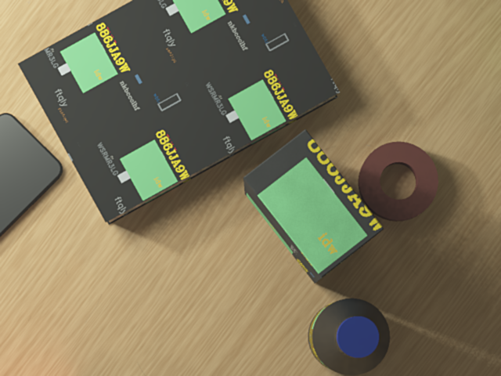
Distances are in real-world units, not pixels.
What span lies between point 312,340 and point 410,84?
26.8 centimetres

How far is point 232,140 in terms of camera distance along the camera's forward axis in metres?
1.529

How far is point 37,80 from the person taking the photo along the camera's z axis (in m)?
1.533

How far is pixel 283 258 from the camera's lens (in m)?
1.555

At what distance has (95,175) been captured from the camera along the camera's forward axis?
60.10 inches

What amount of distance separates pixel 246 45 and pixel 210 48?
1.20 inches

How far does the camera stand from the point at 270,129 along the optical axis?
152.9 cm

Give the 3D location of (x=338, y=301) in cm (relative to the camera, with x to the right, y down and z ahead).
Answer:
(6.8, 8.8, 141.1)

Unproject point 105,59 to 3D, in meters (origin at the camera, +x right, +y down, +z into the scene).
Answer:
(-0.123, -0.108, 1.534)

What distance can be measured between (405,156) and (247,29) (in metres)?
0.172

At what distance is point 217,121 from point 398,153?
0.514 ft

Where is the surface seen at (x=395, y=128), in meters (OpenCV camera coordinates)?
(0.125, -0.051, 1.564)

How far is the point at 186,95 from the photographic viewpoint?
5.026 ft

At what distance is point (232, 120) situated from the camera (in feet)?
5.020

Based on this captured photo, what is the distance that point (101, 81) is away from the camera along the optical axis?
1533 millimetres

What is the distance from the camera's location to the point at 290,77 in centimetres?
153.3

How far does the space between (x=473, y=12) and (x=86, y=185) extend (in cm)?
36.6

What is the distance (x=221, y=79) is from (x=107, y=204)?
0.468 ft
